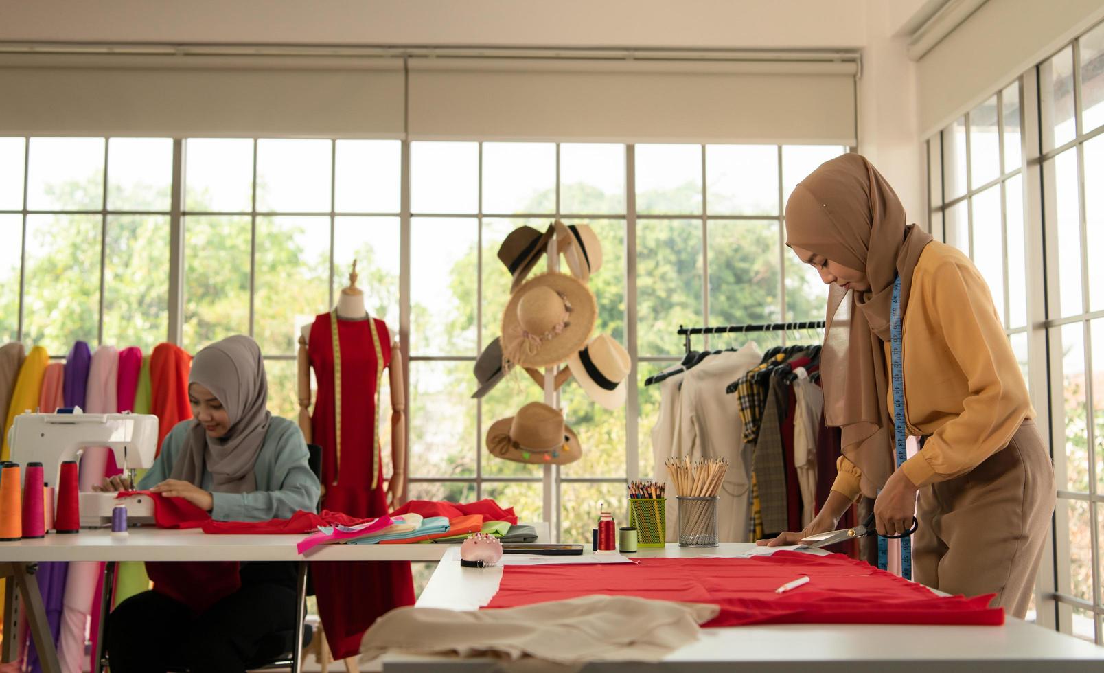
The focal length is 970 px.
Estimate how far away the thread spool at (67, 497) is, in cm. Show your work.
Opposite edges: (67, 461), (67, 533)
Real size: about 21.4 cm
Size in pixels = 533 - 461 = 72 px
Depth = focal length * real size / size in pixels = 970 * 21.4 / 72 = 288.3 cm
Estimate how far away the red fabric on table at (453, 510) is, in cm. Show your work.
Opposite edges: (390, 513), (517, 522)
Real size: about 39.7 cm
Size in pixels = sqrt((517 - 390)^2 + (522 - 513)^2) = 127 px
Depth = focal length * real size / size in pixels = 970 * 39.7 / 127 = 303.2 cm
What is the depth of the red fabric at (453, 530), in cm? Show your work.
Opposite edges: (379, 542), (483, 524)
Real size: about 29.7 cm
Size in pixels = sqrt((483 - 379)^2 + (542 - 524)^2) = 106 px
Depth = focal length * real size / size in pixels = 970 * 29.7 / 106 = 271.8 cm
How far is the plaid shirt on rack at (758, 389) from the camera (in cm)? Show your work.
Opposite edges: (778, 347), (743, 443)
Real size: about 41.8 cm
Size in pixels = sqrt((778 - 743)^2 + (443 - 347)^2) = 102 px
Depth = focal length * real size / size in pixels = 970 * 41.8 / 102 = 397.5 cm
